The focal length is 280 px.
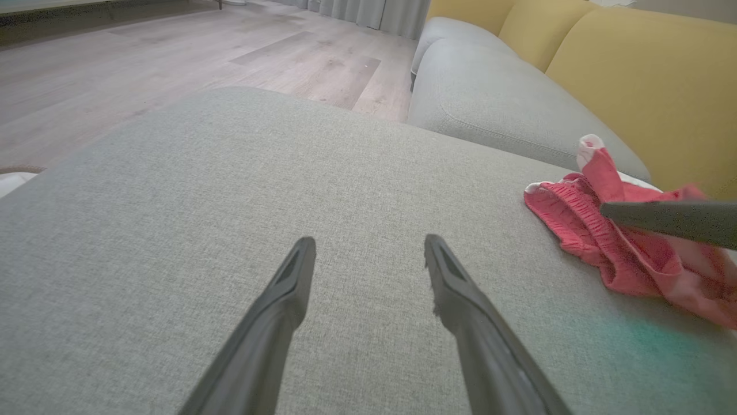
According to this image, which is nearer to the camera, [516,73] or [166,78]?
[516,73]

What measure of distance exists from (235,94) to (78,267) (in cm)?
31.3

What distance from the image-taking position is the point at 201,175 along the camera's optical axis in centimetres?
24.5

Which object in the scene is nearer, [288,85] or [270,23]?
[288,85]

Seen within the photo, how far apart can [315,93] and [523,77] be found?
95.6 centimetres

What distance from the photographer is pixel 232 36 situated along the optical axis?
1893 millimetres

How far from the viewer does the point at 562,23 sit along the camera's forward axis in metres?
1.39

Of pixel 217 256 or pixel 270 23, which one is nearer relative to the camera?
pixel 217 256

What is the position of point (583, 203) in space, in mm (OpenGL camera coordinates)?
(192, 15, -246)

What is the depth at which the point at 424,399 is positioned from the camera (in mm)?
155

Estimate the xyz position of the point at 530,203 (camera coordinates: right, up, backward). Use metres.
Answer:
(0.171, 0.018, -0.296)

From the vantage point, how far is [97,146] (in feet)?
0.88

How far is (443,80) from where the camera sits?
80.2 cm

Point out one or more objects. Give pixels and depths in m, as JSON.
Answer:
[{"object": "wooden floor", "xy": [172, 51], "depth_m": 1.469}, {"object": "yellow backrest", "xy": [633, 75], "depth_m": 0.838}, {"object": "garment", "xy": [581, 225], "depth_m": 0.253}]

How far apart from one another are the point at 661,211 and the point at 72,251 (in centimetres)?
37.7

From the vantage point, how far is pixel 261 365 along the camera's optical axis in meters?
0.06

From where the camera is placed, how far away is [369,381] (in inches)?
6.14

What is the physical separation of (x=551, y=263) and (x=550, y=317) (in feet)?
0.19
